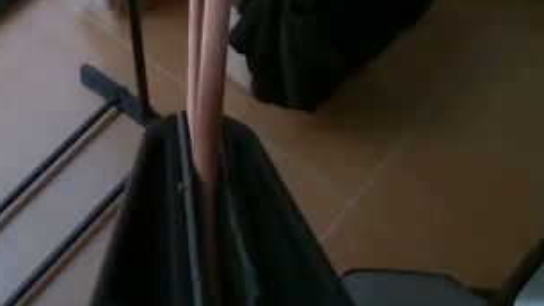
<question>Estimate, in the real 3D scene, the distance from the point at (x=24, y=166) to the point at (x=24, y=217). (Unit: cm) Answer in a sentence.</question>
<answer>The distance of the point at (x=24, y=166) from the point at (x=24, y=217) is about 12.0 cm.</answer>
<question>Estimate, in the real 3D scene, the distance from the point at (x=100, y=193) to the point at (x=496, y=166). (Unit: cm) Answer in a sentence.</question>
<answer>The distance of the point at (x=100, y=193) from the point at (x=496, y=166) is about 82.6 cm.</answer>
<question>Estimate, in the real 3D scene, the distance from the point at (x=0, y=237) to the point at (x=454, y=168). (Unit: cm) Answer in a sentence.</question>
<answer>The distance of the point at (x=0, y=237) from the point at (x=454, y=168) is about 94.6 cm.</answer>
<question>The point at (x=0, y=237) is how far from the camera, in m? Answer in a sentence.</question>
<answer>From where the picture was taken, the point at (x=0, y=237) is about 1.088 m away.</answer>
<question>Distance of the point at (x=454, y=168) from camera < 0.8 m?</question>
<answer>No.</answer>
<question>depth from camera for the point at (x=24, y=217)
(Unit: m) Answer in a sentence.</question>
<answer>The point at (x=24, y=217) has a depth from the camera of 1.117 m.</answer>
